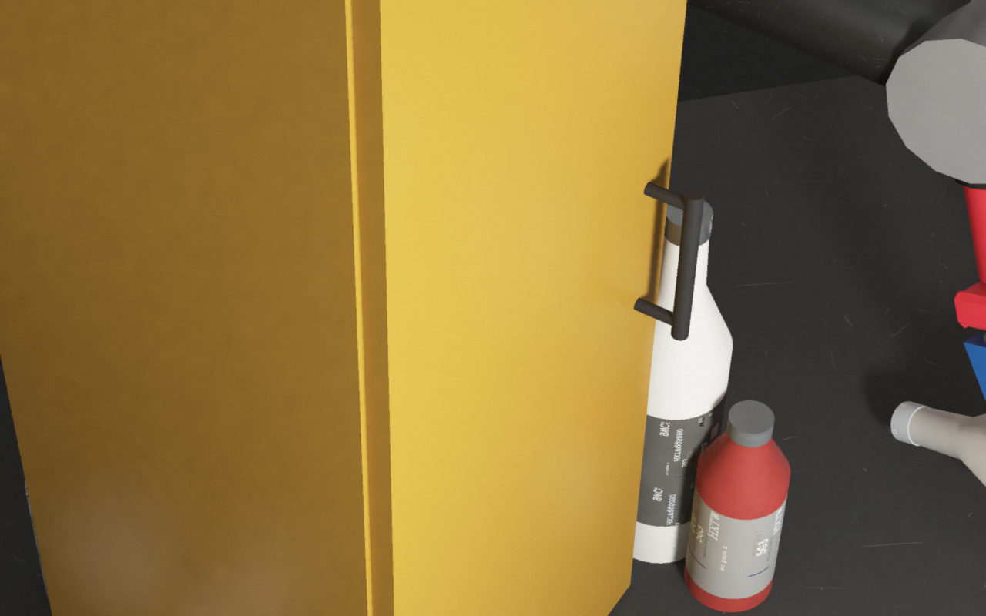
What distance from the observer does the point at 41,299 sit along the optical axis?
115.9 cm

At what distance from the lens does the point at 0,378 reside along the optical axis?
5.517 ft

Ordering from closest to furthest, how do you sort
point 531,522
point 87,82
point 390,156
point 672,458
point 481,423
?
point 390,156 < point 87,82 < point 481,423 < point 531,522 < point 672,458

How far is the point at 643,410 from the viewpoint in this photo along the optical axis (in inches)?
55.61

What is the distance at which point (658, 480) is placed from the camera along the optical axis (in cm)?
150.2

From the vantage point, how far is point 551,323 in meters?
1.204

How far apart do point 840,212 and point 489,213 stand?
32.29 inches

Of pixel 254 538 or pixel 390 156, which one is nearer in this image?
pixel 390 156

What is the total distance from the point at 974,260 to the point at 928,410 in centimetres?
23.8

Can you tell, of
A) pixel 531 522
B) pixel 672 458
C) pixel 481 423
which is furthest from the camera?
pixel 672 458

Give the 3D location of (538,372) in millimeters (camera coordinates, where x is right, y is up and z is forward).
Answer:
(25, -36, 1216)

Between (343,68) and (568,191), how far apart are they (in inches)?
10.05

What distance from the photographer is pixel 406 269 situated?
1010 mm

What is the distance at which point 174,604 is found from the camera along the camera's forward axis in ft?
4.219

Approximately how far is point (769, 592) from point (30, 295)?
2.028 feet

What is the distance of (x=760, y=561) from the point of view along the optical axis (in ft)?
4.923

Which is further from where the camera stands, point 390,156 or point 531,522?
point 531,522

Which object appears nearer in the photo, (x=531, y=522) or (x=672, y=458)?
(x=531, y=522)

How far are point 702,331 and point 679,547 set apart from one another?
20.1 centimetres

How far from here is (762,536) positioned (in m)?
1.480

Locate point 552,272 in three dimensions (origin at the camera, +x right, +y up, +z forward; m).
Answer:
(0.032, 0.019, 1.175)

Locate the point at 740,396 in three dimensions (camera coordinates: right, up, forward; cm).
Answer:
(18.9, -6.8, 168.1)

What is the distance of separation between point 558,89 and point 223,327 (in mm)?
203
